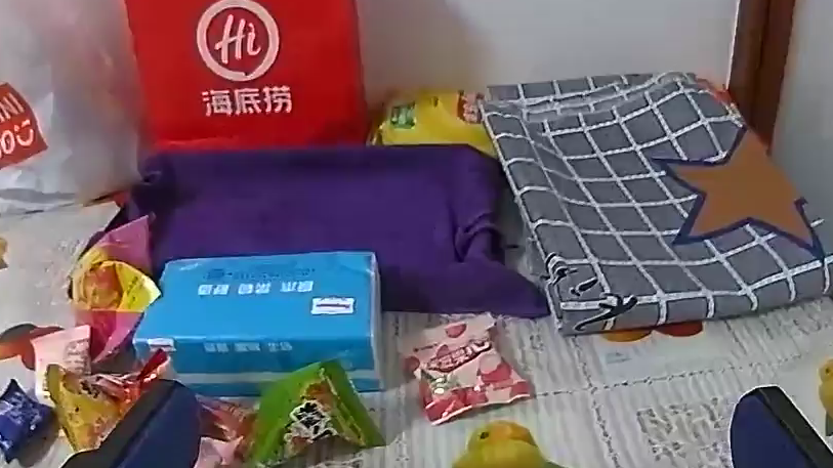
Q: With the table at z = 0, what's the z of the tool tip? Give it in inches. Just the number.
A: 8.0
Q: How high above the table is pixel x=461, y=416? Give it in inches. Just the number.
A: 0.0
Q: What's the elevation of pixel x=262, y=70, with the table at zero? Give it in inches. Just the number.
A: 4.6
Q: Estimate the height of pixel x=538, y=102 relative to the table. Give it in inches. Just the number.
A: 2.2
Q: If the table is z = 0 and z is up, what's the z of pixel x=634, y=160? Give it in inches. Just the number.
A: 1.2
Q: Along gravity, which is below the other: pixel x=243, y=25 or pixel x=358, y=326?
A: pixel x=358, y=326
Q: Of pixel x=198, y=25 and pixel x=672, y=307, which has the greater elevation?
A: pixel x=198, y=25
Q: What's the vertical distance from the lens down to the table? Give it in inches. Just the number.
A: 11.8
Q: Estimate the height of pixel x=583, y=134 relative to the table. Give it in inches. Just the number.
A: 1.5
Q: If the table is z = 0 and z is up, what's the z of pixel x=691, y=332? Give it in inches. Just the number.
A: 0.0
